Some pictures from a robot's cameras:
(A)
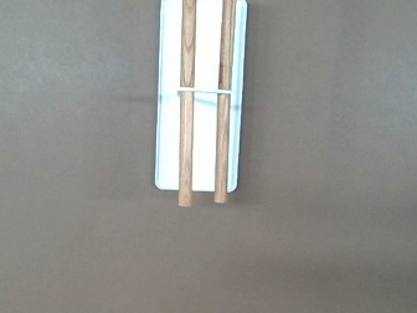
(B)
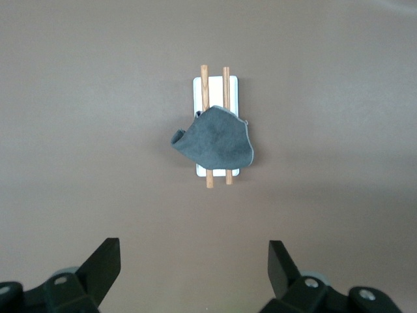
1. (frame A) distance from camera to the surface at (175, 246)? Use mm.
approximately 635 millimetres
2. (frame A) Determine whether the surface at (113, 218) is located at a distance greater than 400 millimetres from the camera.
yes
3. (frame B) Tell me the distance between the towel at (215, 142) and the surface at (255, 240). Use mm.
approximately 306 millimetres
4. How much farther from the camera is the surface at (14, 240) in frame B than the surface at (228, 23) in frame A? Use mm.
176 millimetres
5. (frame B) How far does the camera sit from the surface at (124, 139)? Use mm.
approximately 640 millimetres
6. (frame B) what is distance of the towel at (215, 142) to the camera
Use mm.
approximately 500 millimetres
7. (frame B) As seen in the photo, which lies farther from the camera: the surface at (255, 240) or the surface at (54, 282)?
the surface at (255, 240)
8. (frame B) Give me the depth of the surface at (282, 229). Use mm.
approximately 646 millimetres
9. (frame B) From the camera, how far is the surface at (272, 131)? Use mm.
approximately 616 millimetres
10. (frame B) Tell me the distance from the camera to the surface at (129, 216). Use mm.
approximately 665 millimetres
